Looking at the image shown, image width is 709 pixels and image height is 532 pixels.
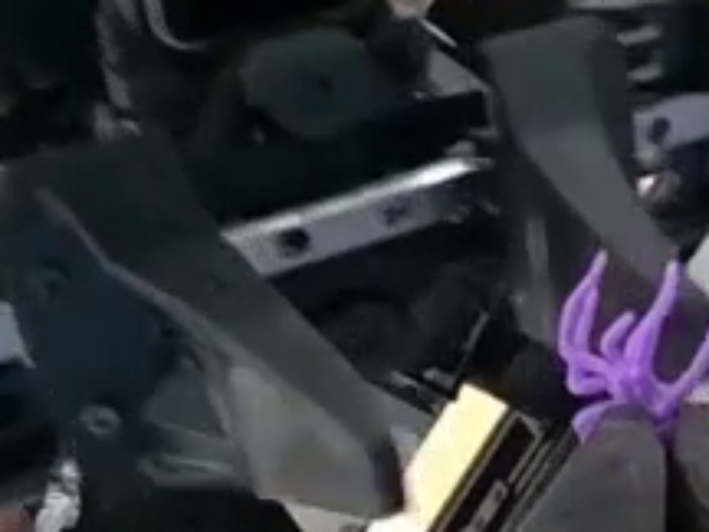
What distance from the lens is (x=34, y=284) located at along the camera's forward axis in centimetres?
19.3

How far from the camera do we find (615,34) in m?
0.20

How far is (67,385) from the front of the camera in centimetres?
20.1

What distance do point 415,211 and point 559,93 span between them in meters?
0.04

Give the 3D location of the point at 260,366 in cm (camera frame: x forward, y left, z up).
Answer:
(17.7, 1.4, -1.6)

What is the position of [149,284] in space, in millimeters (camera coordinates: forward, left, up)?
(187, 33, -3)

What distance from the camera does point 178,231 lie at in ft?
0.62

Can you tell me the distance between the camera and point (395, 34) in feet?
0.71

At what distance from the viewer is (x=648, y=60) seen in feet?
0.69

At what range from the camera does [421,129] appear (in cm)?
20.7

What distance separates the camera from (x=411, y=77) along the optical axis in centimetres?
20.8

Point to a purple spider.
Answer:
[635, 343]
